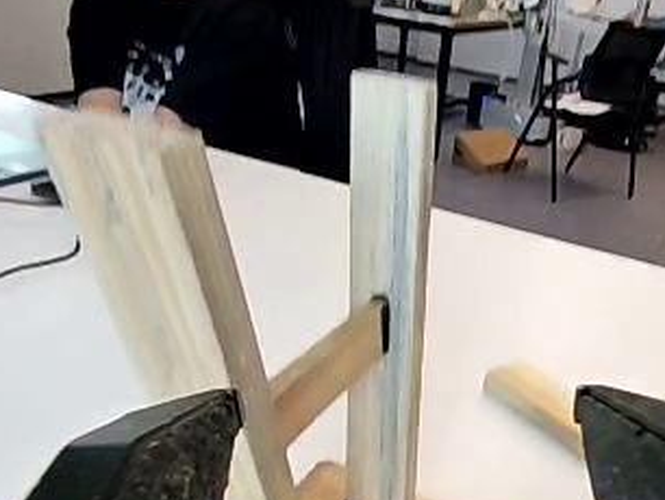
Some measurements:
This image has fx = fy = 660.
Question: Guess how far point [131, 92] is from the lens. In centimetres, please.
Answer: The depth is 123.2 centimetres.

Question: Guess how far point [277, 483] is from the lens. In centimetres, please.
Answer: The depth is 21.9 centimetres.

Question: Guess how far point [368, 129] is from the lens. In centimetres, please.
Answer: The depth is 28.6 centimetres.

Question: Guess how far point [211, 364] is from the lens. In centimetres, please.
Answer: The depth is 18.1 centimetres.

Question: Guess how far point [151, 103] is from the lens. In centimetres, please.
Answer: The depth is 121.4 centimetres.

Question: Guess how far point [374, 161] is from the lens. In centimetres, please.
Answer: The depth is 28.9 centimetres.

